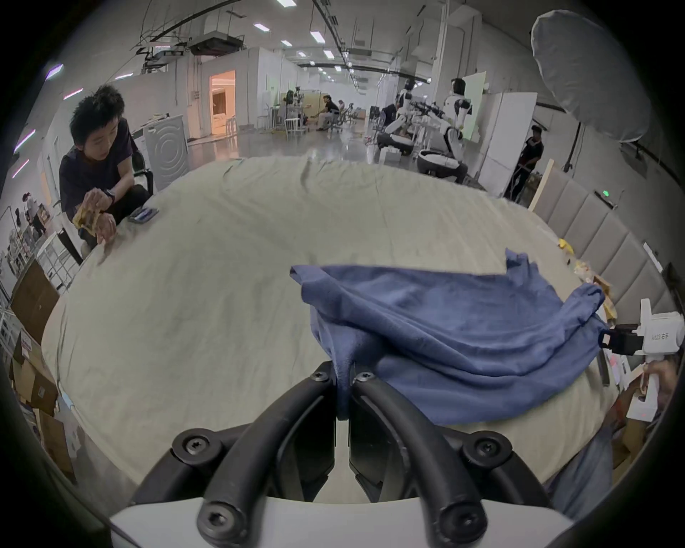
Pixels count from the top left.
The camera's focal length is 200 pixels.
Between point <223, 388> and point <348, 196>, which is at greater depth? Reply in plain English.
It would be point <348, 196>.
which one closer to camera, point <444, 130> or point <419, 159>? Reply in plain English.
Point <444, 130>, it seems.
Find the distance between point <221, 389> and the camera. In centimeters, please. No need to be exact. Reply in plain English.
19 cm or so.
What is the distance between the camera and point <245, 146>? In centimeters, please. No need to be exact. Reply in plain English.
337 cm, roughly.
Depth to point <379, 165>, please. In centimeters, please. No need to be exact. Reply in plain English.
It's roughly 86 cm from the lens.
